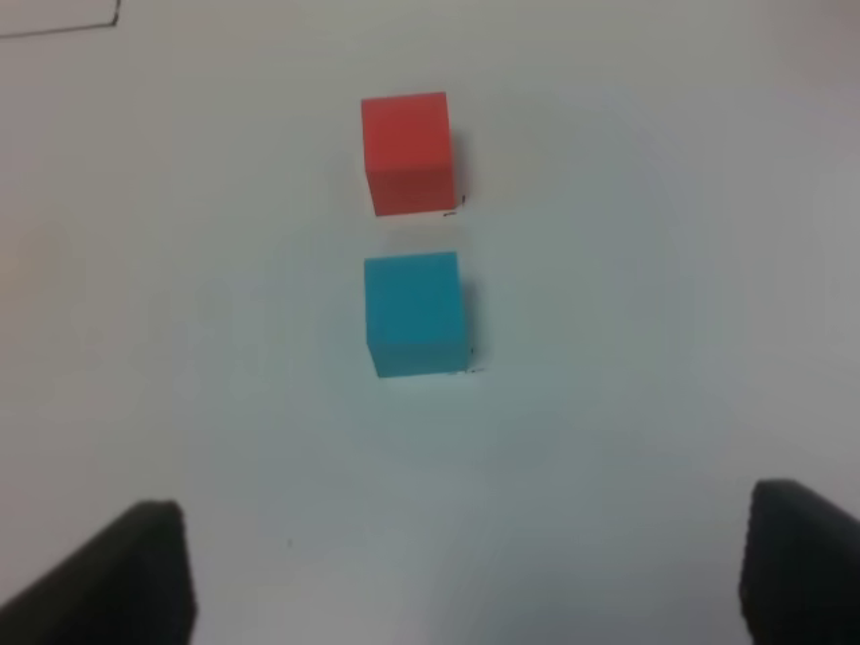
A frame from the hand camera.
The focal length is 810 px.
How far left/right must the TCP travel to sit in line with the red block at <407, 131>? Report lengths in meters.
left by 0.012 meters

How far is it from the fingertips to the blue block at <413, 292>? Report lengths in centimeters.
22.4 centimeters

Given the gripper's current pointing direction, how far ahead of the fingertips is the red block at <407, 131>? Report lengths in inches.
11.0 inches

